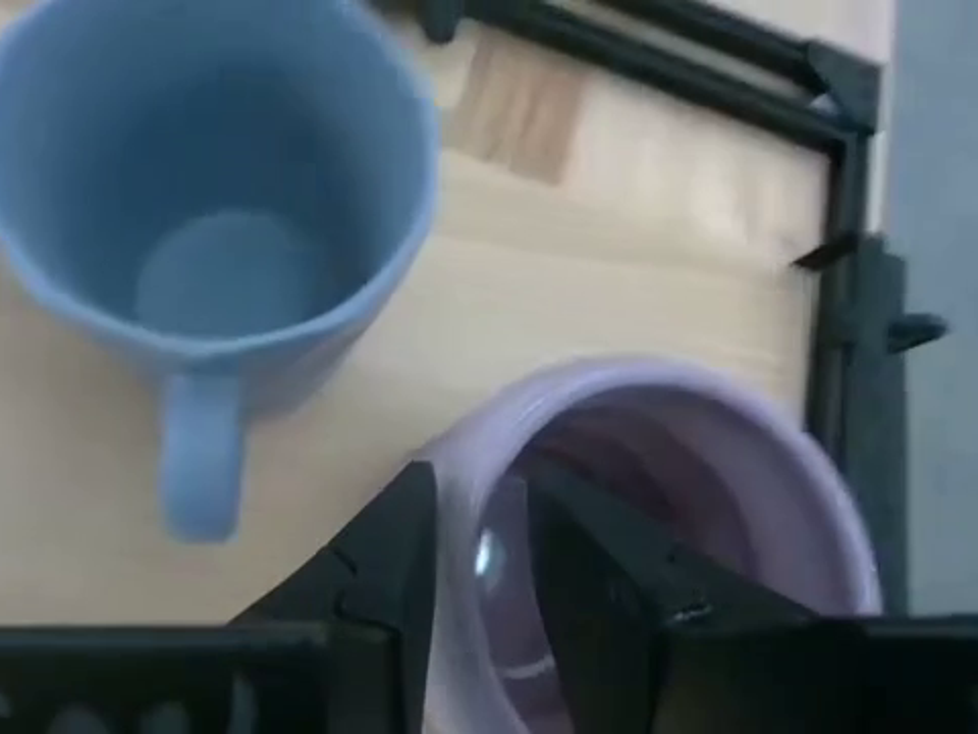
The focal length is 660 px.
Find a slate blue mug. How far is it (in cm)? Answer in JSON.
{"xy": [198, 141], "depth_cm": 17.8}
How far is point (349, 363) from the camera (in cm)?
21.8
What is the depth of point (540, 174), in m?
0.433
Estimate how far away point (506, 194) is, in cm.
24.6
